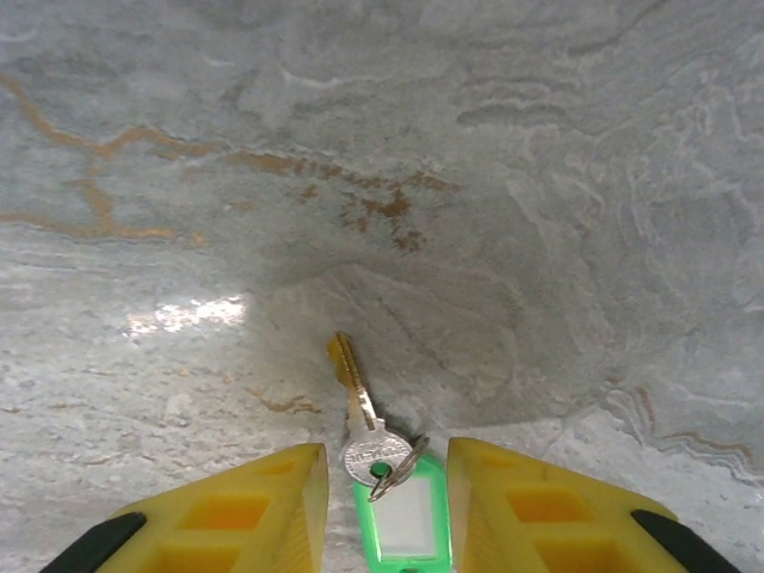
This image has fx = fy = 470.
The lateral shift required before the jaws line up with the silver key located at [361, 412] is 0.006 meters left.
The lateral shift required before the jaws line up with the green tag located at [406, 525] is 0.005 meters right.
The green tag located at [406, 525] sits 0.116 meters from the camera.
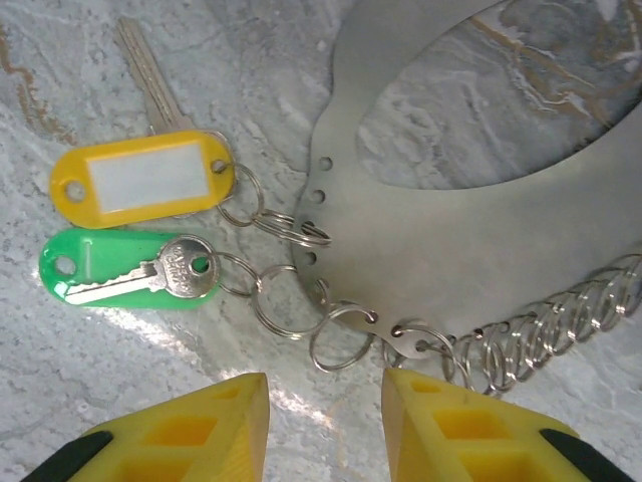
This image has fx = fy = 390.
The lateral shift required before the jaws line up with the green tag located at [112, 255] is 0.060 meters left.
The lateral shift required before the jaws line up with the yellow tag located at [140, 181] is 0.051 meters left.
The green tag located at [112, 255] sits 0.109 meters from the camera.
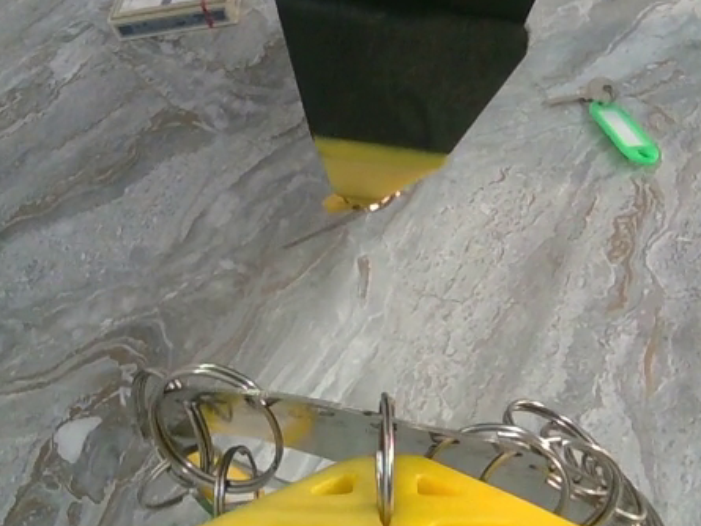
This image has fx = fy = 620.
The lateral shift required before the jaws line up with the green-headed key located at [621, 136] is 0.121 meters right.
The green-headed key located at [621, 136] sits 0.310 meters from the camera.
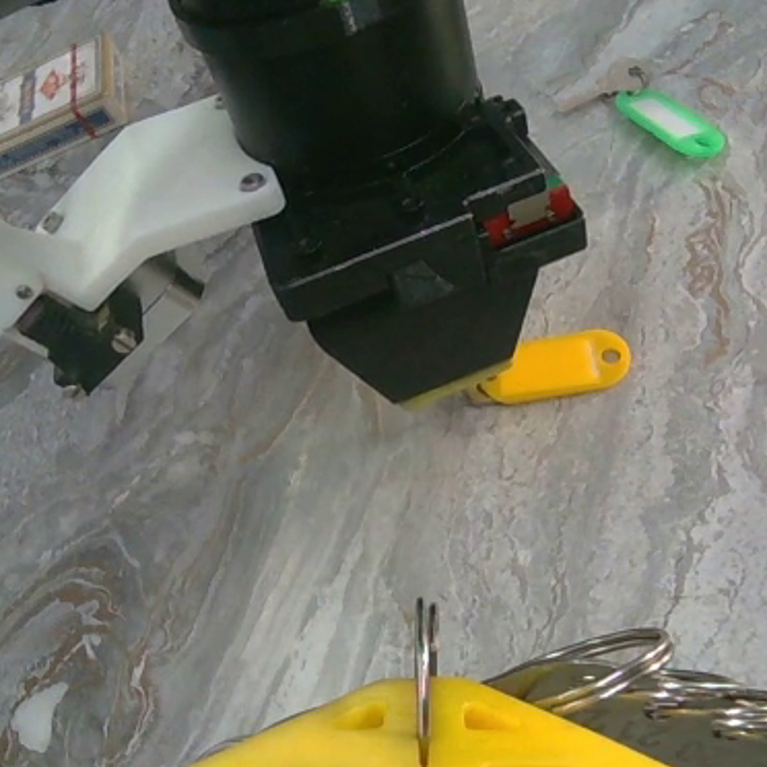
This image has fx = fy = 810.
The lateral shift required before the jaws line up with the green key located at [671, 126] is 0.091 meters right.
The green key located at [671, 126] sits 0.292 meters from the camera.
